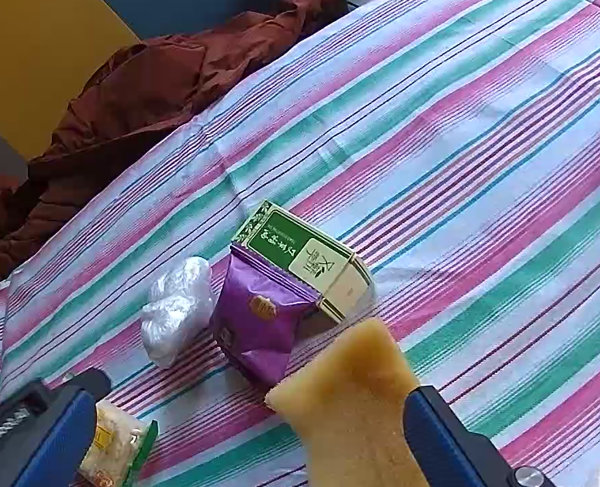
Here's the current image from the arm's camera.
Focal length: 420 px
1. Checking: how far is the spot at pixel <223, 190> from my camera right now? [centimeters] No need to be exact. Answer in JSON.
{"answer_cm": 30}
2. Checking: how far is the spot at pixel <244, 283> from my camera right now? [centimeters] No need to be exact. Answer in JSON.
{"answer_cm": 20}
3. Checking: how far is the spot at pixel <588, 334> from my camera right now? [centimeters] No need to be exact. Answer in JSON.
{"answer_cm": 15}
